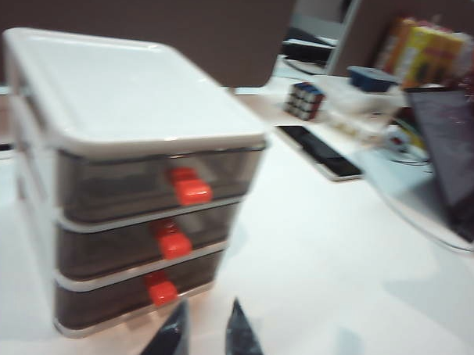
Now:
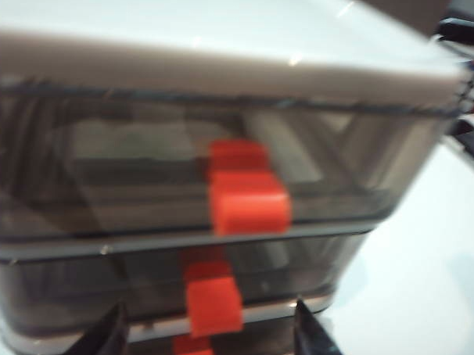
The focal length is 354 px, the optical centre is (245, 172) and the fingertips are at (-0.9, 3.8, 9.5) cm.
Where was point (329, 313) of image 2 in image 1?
[228, 255]
